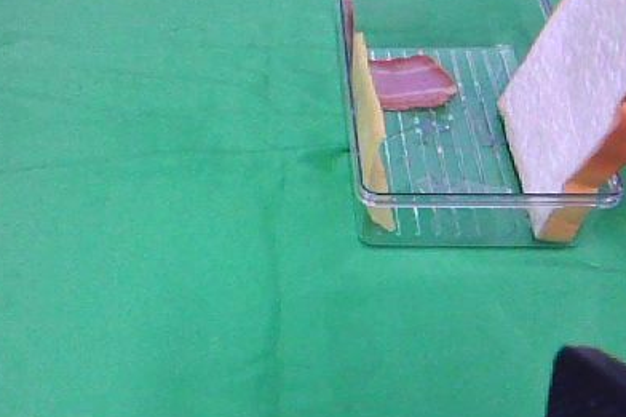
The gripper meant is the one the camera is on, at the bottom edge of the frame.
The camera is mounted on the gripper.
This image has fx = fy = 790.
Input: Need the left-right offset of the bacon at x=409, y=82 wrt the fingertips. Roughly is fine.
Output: Something like 12 cm right.
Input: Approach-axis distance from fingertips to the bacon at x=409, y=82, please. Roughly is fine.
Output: Looks like 41 cm.
